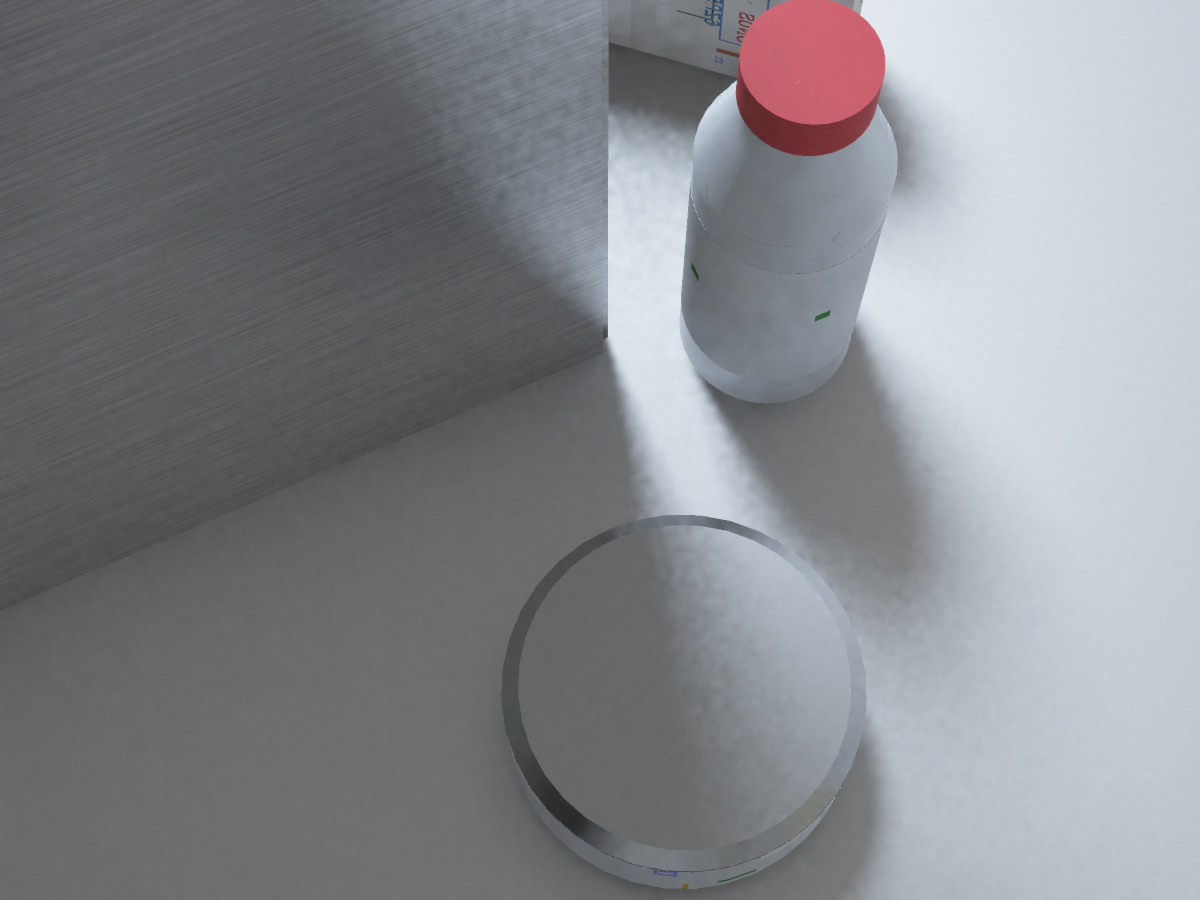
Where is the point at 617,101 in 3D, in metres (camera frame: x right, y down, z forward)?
(0.005, -0.097, 0.555)

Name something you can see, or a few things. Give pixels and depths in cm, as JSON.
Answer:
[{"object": "can", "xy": [682, 700], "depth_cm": 45.8}]

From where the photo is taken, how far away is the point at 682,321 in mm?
519

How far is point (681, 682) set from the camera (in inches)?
18.11

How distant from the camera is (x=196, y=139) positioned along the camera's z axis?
355 mm

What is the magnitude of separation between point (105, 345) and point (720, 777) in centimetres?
16.6

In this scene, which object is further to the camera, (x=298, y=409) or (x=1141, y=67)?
(x=1141, y=67)

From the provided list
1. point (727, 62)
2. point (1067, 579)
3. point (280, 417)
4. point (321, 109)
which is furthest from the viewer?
point (727, 62)

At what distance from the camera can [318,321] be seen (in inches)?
17.28

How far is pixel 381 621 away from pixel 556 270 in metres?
0.10

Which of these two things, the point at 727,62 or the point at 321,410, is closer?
the point at 321,410

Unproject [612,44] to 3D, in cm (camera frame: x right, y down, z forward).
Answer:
(0.4, -11.4, 56.1)

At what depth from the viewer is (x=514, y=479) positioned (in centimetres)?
51.5

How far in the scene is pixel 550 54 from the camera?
38.3 centimetres

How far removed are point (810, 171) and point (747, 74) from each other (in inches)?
1.06

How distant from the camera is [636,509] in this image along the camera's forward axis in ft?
1.68

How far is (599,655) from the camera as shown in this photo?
0.46 m

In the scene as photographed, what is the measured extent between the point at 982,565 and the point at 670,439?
8.6 centimetres
